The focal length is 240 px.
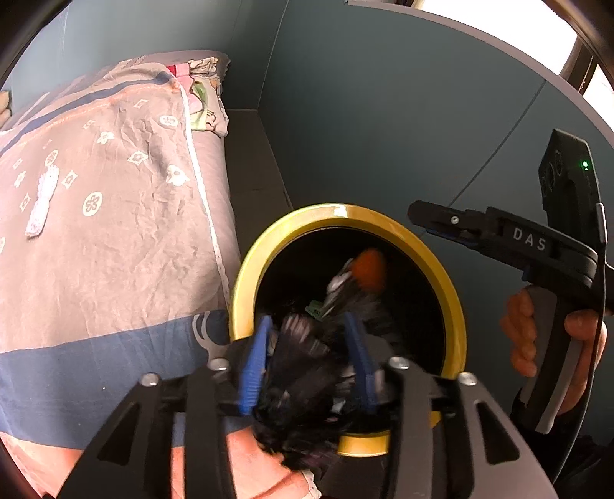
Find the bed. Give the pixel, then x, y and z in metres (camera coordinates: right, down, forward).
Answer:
(115, 192), at (-0.301, -0.108, 0.268)

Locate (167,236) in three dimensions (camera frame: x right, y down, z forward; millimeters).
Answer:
(-175, -31, 258)

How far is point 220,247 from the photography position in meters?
0.29

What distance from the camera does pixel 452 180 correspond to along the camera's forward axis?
1.081 feet

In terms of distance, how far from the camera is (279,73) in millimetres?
983

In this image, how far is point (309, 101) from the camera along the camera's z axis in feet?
2.44

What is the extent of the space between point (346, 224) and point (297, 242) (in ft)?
0.22

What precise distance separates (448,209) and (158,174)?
38.6 centimetres

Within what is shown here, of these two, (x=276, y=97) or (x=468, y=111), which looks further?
(x=276, y=97)

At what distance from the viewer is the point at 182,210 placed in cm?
28.0

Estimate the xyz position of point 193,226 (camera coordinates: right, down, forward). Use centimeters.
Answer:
(-14.8, -4.5, 27.9)

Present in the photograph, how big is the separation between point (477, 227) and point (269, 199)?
954mm

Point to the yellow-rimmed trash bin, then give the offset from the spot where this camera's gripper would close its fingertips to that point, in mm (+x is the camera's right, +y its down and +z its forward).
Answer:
(347, 218), offset (48, -84, 145)

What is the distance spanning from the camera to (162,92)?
15.50 inches

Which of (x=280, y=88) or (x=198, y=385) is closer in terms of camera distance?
(x=198, y=385)

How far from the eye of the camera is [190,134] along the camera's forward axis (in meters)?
0.37

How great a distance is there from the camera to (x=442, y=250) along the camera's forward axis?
37.4 cm

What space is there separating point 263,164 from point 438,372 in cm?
114.2

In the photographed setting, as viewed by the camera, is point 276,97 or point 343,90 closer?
point 343,90
